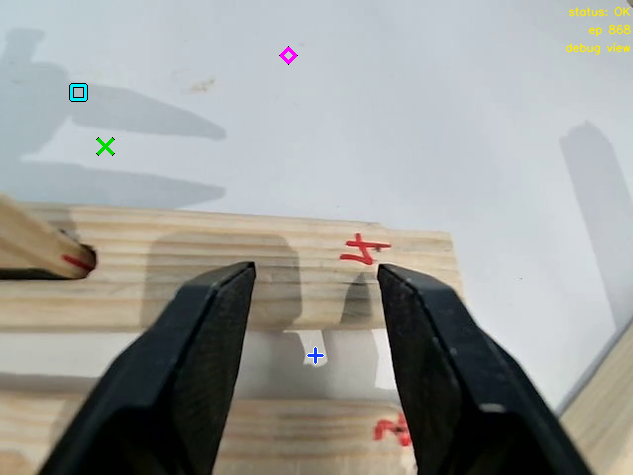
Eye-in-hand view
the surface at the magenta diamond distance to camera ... 0.167 metres
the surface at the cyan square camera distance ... 0.138 metres
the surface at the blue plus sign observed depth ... 0.119 metres
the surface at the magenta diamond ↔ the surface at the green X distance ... 0.105 metres
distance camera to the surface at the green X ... 0.132 metres
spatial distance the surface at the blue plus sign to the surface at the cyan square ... 0.160 metres
